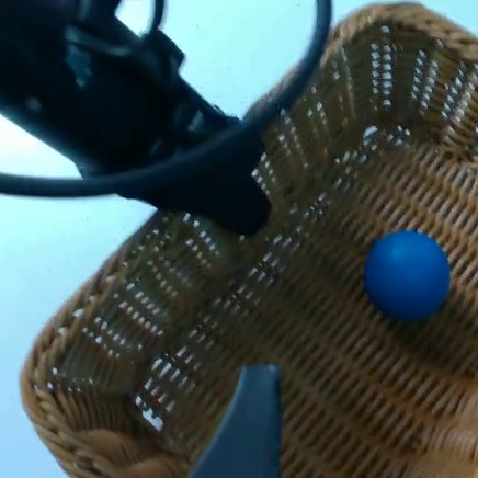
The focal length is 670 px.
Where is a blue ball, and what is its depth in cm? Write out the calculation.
Pixel: (407, 266)
Edge pixels: (407, 230), (407, 319)
Size in the image = 319 − 230 = 89 px
Physical size ≈ 4.6 cm
Depth = focal length × physical size / size in the image = 670 × 4.6 / 89 = 34.6 cm
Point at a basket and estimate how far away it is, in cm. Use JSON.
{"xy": [424, 132], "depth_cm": 40.1}
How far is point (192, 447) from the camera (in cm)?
34.5
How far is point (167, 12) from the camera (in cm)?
46.5
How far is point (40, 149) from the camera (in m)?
0.431
